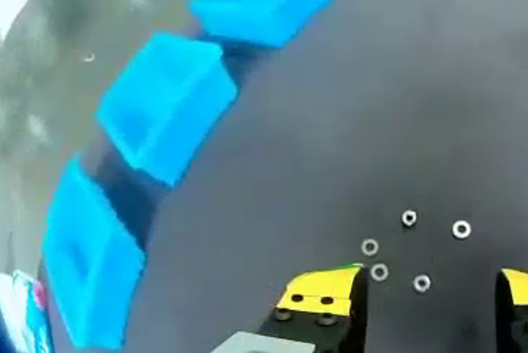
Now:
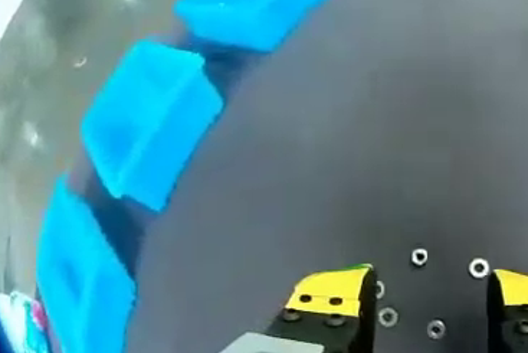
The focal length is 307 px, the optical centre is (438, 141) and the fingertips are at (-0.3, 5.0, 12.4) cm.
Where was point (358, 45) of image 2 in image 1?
[361, 43]
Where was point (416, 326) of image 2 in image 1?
[414, 309]
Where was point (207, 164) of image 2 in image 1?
[220, 148]
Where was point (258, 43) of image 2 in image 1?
[269, 40]
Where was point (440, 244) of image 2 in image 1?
[436, 230]
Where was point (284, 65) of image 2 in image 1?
[293, 61]
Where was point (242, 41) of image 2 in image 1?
[254, 37]
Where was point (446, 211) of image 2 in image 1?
[441, 199]
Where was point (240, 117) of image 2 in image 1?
[252, 107]
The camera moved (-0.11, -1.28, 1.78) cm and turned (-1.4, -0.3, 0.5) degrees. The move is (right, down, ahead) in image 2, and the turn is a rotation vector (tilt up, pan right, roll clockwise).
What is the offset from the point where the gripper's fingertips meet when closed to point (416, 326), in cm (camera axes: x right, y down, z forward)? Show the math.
Match in image 1: (414, 309)
Lens distortion: too large to triangulate
Depth ≈ 13.3 cm
Right of the camera ≈ -1.1 cm
Down from the camera ≈ 9.2 cm
From the fingertips = (right, down, depth) − fingertips = (-1.1, 9.2, 13.3) − (-0.3, 5.0, 12.4) = (-0.8, 4.2, 0.9) cm
Between the fingers? no
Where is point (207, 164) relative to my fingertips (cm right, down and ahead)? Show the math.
Match in image 1: (220, 148)
Lens distortion: too large to triangulate
Depth ≈ 17.8 cm
Right of the camera ≈ -17.0 cm
Down from the camera ≈ 1.7 cm
From the fingertips = (right, down, depth) − fingertips = (-17.0, 1.7, 17.8) − (-0.3, 5.0, 12.4) = (-16.7, -3.3, 5.4) cm
Between the fingers? no
